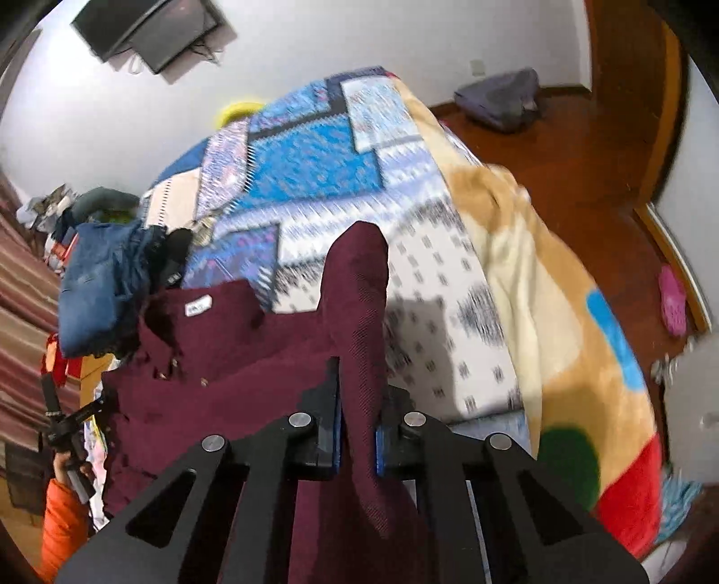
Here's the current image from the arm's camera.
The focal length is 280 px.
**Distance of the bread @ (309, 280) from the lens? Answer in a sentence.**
This photo doesn't show any bread.

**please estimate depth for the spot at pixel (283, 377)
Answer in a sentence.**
It's 22.4 centimeters away.

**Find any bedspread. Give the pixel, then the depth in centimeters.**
(314, 179), 43.3 centimeters

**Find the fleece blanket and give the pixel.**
(561, 337)

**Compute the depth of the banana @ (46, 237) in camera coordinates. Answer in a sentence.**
I can't tell, because I don't see any banana.

